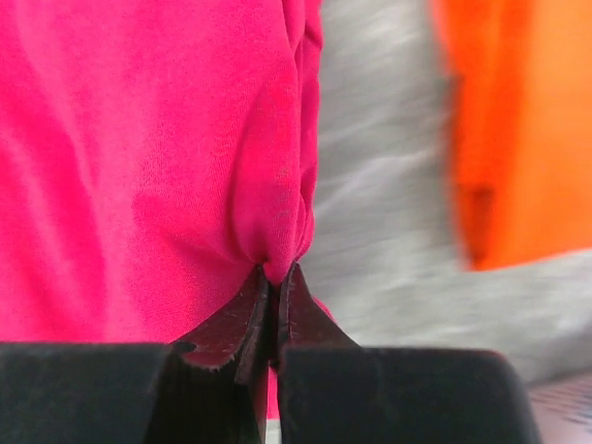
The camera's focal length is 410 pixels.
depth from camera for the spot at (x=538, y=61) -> Somewhere near 7.0 in.
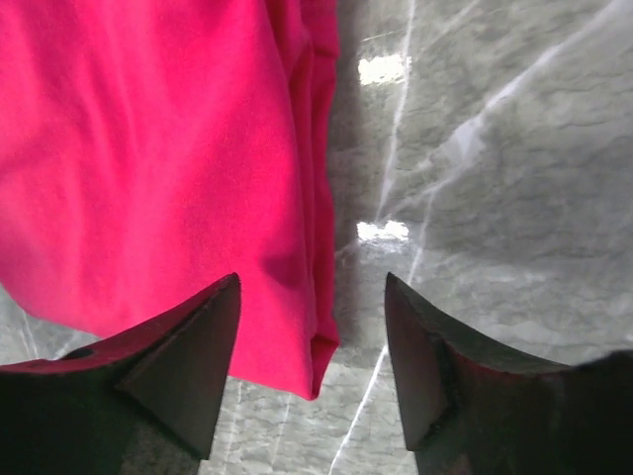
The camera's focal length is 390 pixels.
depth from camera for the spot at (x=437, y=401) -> Somewhere near 2.9 in.
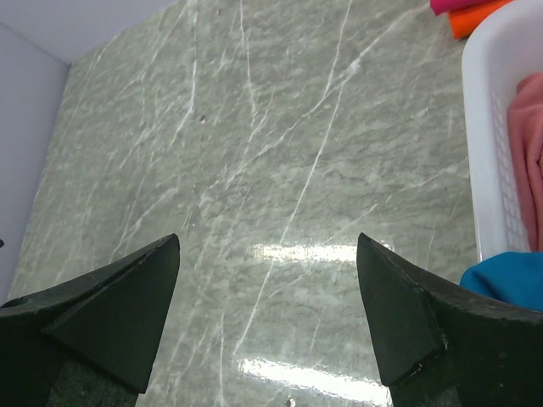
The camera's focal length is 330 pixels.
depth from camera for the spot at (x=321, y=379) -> Somewhere near 12.2 in.
